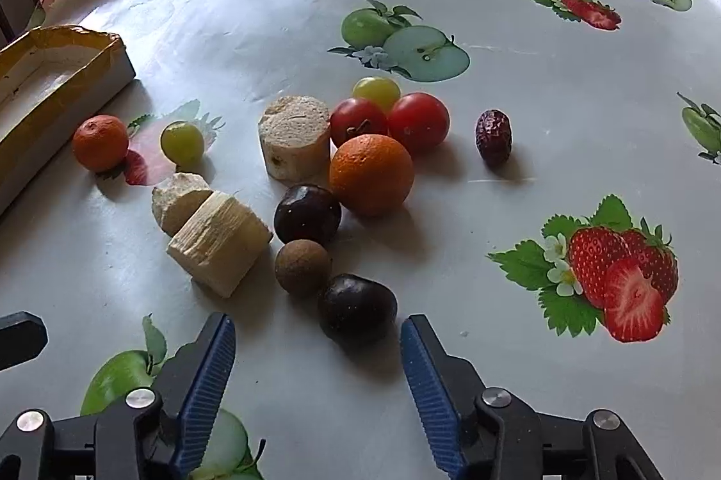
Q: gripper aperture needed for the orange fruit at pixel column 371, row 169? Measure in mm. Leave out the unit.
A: 34
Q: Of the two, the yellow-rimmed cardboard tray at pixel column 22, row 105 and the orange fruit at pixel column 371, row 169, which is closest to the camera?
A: orange fruit
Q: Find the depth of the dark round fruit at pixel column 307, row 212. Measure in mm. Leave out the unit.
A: 156
